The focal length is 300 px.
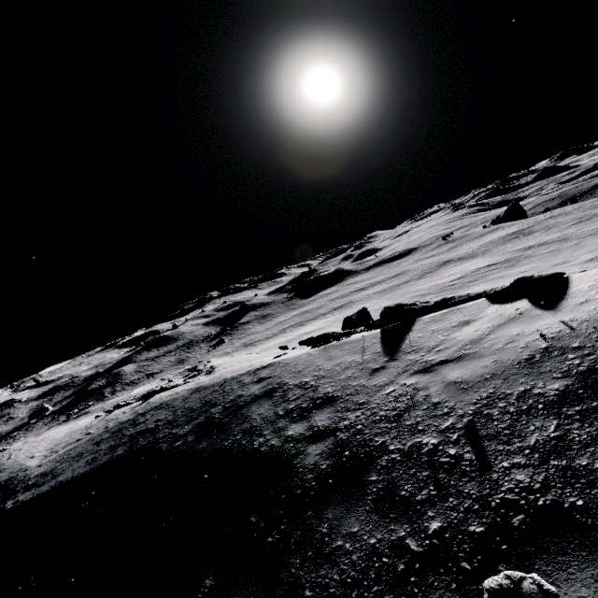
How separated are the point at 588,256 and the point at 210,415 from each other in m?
44.5

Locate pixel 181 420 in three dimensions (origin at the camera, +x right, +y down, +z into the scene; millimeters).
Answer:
(-3649, 3795, 9305)

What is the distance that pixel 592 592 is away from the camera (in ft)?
6.48

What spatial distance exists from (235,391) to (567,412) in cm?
787

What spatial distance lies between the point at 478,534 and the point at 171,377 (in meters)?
40.7

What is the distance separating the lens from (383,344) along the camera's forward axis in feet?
24.9

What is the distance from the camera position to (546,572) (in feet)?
7.15

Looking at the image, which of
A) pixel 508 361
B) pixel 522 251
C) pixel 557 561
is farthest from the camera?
pixel 522 251

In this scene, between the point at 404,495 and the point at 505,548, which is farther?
the point at 404,495

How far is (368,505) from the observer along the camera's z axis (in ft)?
11.4

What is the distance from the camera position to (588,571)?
2.07m

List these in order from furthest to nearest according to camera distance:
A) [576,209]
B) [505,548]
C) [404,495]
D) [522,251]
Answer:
[576,209] → [522,251] → [404,495] → [505,548]

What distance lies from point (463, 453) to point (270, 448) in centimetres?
348

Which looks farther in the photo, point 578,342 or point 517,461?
point 578,342

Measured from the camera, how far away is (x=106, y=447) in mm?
11008

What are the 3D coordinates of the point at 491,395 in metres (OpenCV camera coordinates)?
(2.51, 1.26, 3.91)

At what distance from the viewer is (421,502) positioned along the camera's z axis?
3.16 m

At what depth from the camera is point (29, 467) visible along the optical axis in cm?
1472

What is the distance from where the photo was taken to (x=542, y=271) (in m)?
34.8

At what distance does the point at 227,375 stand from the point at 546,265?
1672 inches

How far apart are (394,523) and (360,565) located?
0.52 m

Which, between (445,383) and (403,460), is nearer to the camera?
(403,460)

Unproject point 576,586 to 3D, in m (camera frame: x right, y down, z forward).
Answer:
(1.89, 1.96, 2.04)
